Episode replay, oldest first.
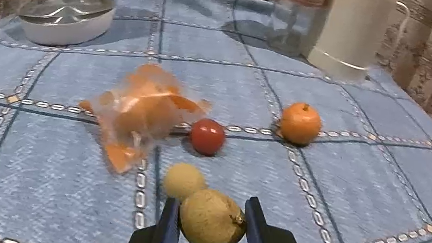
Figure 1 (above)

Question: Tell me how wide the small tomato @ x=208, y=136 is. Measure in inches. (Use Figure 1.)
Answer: ~1 inch

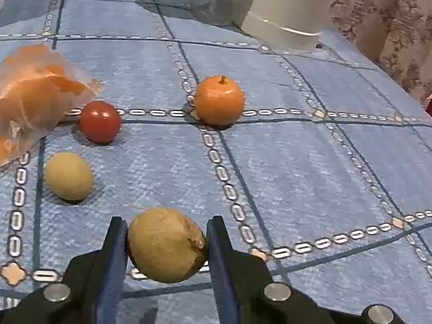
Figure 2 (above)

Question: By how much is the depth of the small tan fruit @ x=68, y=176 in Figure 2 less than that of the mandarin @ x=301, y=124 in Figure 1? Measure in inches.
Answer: 3 inches

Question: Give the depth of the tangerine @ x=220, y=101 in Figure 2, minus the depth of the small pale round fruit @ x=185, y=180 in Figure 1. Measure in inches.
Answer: 3 inches

